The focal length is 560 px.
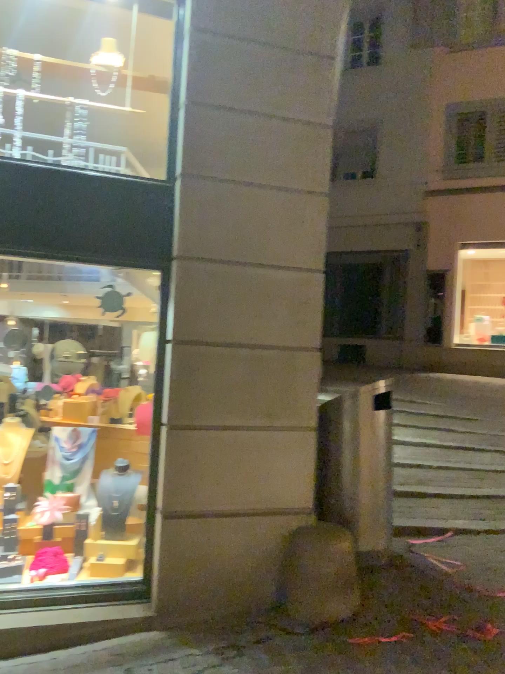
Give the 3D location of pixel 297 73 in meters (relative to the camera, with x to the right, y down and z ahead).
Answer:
(0.27, -1.52, 3.34)

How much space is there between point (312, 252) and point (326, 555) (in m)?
1.74

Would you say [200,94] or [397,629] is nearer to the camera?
[397,629]

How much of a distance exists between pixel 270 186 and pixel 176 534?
2050 mm

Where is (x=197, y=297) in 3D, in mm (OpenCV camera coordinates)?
(-306, -181, 3158)

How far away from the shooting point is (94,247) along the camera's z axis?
3146 mm

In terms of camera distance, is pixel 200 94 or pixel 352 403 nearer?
pixel 200 94

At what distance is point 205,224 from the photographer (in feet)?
10.4

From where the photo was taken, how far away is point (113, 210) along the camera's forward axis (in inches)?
125

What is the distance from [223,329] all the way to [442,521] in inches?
93.4

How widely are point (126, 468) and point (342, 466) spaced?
1.36 metres

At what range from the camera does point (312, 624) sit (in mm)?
2961

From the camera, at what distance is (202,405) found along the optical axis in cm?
315

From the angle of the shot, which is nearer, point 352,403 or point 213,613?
point 213,613

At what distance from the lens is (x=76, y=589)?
306 cm

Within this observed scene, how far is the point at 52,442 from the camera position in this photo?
3.83 metres

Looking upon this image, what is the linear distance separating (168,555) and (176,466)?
0.48 m

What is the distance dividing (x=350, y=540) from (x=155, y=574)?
1.25 m

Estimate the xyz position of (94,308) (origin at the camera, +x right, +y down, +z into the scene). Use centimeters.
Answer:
(-89, -12, 320)

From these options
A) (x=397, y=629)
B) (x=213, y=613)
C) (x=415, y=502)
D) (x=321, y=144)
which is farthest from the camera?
(x=415, y=502)

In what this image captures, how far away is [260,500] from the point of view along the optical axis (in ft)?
10.6

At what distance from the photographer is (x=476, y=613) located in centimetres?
301

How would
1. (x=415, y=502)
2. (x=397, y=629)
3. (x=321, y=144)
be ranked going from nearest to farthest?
1. (x=397, y=629)
2. (x=321, y=144)
3. (x=415, y=502)
